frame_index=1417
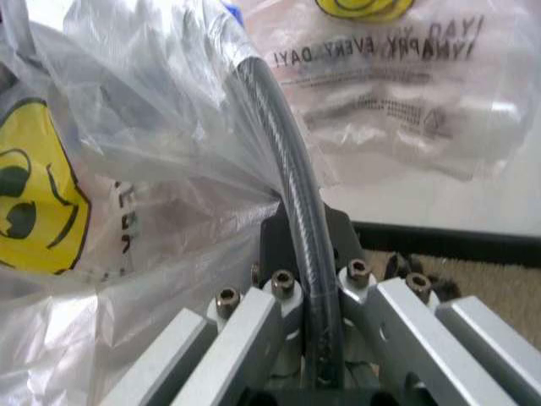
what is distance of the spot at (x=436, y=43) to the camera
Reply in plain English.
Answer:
Relative to the camera, the spot at (x=436, y=43) sits at a depth of 0.302 meters.
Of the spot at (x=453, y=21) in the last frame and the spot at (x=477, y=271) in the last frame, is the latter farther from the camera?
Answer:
yes
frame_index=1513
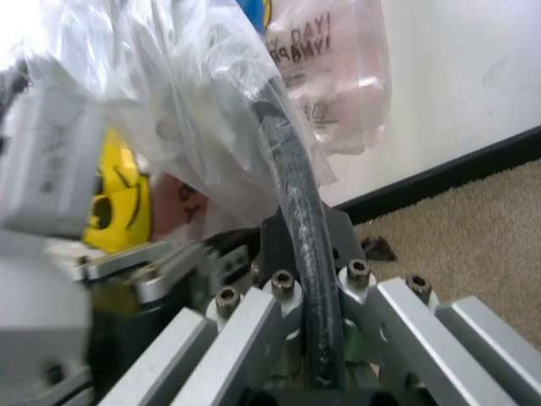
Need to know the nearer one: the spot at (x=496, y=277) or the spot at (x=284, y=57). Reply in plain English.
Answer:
Weighing the spot at (x=496, y=277) against the spot at (x=284, y=57) for camera distance, the nearer is the spot at (x=284, y=57).
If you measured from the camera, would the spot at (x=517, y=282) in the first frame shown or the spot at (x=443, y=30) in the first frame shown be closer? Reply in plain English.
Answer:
Of the spot at (x=517, y=282) in the first frame shown and the spot at (x=443, y=30) in the first frame shown, the camera is closer to the spot at (x=443, y=30) in the first frame shown.
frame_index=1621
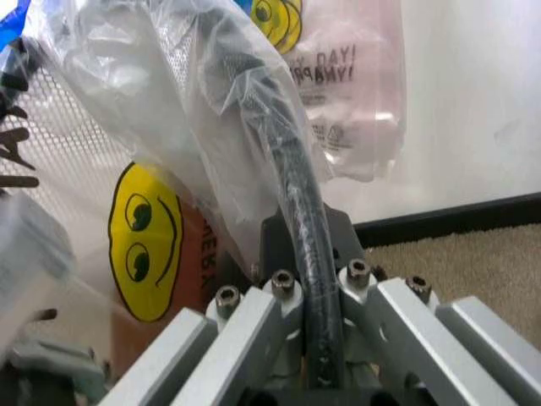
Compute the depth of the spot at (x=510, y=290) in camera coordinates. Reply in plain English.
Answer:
The z-distance from the camera to the spot at (x=510, y=290) is 0.430 meters.
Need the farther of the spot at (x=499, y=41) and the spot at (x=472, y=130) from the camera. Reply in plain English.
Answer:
Between the spot at (x=499, y=41) and the spot at (x=472, y=130), the greater distance from the camera belongs to the spot at (x=472, y=130).
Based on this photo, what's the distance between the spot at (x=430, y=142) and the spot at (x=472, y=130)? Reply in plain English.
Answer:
The distance of the spot at (x=430, y=142) from the spot at (x=472, y=130) is about 0.060 meters.
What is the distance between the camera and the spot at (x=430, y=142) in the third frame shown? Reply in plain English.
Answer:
The spot at (x=430, y=142) in the third frame shown is at a depth of 0.437 meters.
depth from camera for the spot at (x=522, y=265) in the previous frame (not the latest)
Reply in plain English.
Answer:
Seen from the camera, the spot at (x=522, y=265) in the previous frame (not the latest) lies at a depth of 0.394 meters.
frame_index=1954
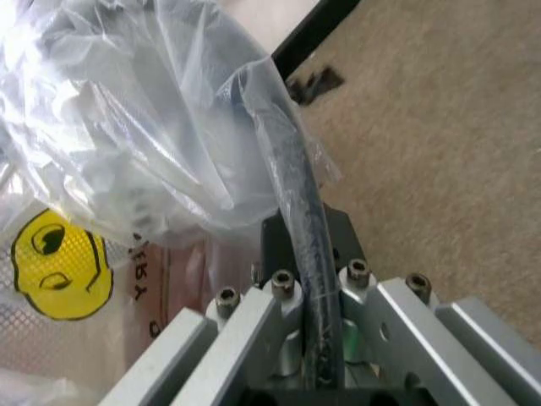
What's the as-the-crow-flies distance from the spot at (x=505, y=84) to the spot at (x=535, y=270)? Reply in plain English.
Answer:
The spot at (x=505, y=84) and the spot at (x=535, y=270) are 0.159 meters apart.
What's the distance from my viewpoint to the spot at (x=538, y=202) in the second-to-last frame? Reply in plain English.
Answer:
The camera sees the spot at (x=538, y=202) in the second-to-last frame at a depth of 0.463 meters.
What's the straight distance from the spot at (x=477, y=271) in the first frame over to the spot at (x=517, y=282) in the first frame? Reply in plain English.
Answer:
A straight line from the spot at (x=477, y=271) in the first frame to the spot at (x=517, y=282) in the first frame would be 0.053 meters long.
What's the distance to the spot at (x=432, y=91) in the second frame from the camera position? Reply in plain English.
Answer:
Seen from the camera, the spot at (x=432, y=91) in the second frame lies at a depth of 0.416 meters.
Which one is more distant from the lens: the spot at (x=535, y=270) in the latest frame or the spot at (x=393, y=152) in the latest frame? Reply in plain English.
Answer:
Between the spot at (x=535, y=270) in the latest frame and the spot at (x=393, y=152) in the latest frame, the object deeper in the scene is the spot at (x=393, y=152) in the latest frame.
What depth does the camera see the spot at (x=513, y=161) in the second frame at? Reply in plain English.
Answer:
The distance between the camera and the spot at (x=513, y=161) in the second frame comes out to 0.471 meters.
